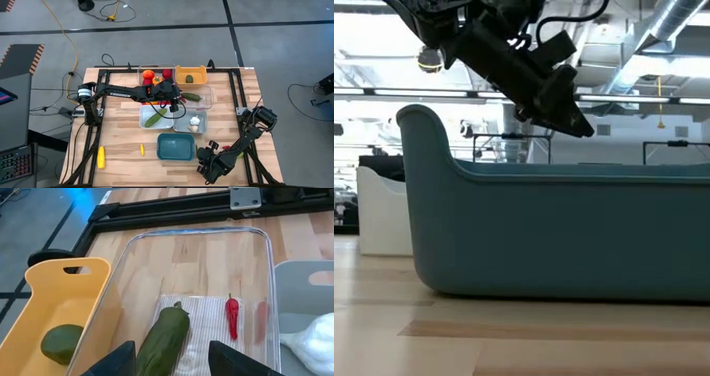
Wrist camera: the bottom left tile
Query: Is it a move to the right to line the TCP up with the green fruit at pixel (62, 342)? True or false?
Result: false
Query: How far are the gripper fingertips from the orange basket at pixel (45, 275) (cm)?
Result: Looks like 29.5cm.
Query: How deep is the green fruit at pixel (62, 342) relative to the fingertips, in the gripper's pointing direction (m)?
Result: 0.157m along the approach axis.
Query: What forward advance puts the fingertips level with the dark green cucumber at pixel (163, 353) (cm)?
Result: About 12.6cm along the axis.
